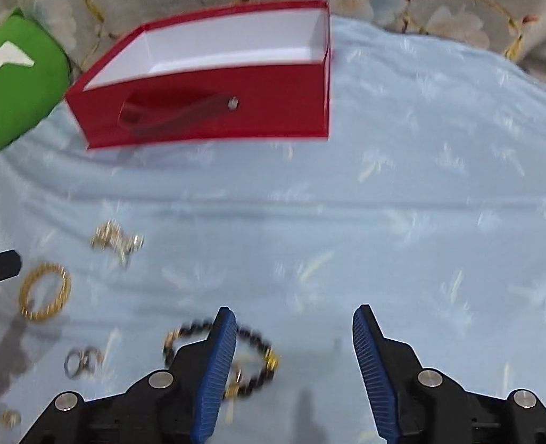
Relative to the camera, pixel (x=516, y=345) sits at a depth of 0.168 m.
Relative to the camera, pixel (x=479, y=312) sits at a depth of 0.190 m.
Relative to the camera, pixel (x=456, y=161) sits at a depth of 0.310 m.
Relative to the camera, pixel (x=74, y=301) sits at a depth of 0.229 m.
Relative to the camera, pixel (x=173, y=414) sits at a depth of 0.067 m.
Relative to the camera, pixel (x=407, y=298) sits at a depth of 0.207 m.
